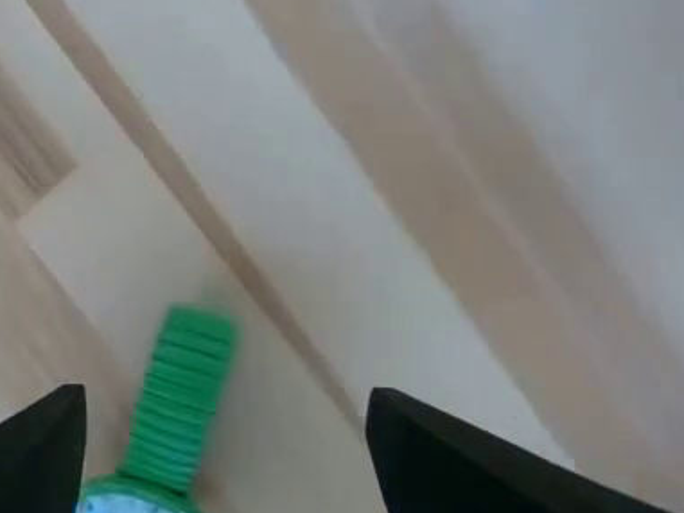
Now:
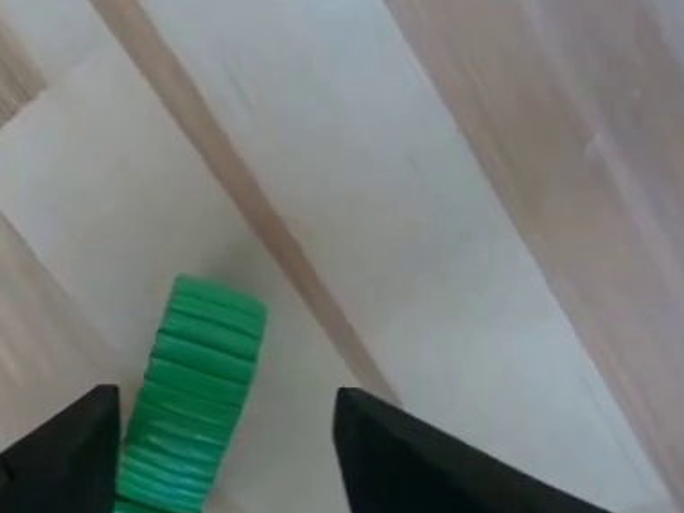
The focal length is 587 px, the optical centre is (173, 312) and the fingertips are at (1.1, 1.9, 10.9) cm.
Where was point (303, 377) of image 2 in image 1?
[272, 378]
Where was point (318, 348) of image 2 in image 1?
[282, 355]
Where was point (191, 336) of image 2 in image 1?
[182, 344]
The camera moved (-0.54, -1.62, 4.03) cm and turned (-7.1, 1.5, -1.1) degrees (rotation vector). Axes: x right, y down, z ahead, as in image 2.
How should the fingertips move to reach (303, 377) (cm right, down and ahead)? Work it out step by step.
Same point in image 1: (272, 378)
Lens distortion: small
Corrected for the turn = (272, 378) rotated by (7.1, -1.5, 1.1) degrees = (255, 307)
Parallax in y = 307 - 377 = -70 px
Pixels from centre = 307 - 312 = -5 px
Depth = (focal length * move down - pixels from centre * move ahead) / parallax = (587 * (-1.62) - (-5) * 4.03) / (-70) = (-950.94 - (-20.15)) / (-70) = -930.79 / (-70) = 13.3 cm
Right of the camera = (x - centre x) * depth / focal length = (303 - 173) * 13.3 / 587 = 2.9 cm
Down from the camera = (y - centre y) * depth / focal length = (377 - 312) * 13.3 / 587 = 1.5 cm
Offset = (right, down, depth) - fingertips = (2.9, 1.5, 13.3) - (1.1, 1.9, 10.9) = (1.8, -0.4, 2.4) cm
Would closing now pinch that exact spot? no
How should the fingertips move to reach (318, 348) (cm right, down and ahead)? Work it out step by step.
Same point in image 1: (282, 355)
Lens distortion: small
Corrected for the turn = (282, 355) rotated by (7.1, -1.5, 1.1) degrees = (266, 284)
Parallax in y = 284 - 348 = -64 px
Pixels from centre = 284 - 312 = -28 px
Depth = (focal length * move down - pixels from centre * move ahead) / parallax = (587 * (-1.62) - (-28) * 4.03) / (-64) = (-950.94 - (-112.84)) / (-64) = -838.1 / (-64) = 13.1 cm
Right of the camera = (x - centre x) * depth / focal length = (318 - 173) * 13.1 / 587 = 3.2 cm
Down from the camera = (y - centre y) * depth / focal length = (348 - 312) * 13.1 / 587 = 0.8 cm
Offset = (right, down, depth) - fingertips = (3.2, 0.8, 13.1) - (1.1, 1.9, 10.9) = (2.1, -1.1, 2.2) cm
Would closing now pinch that exact spot? no
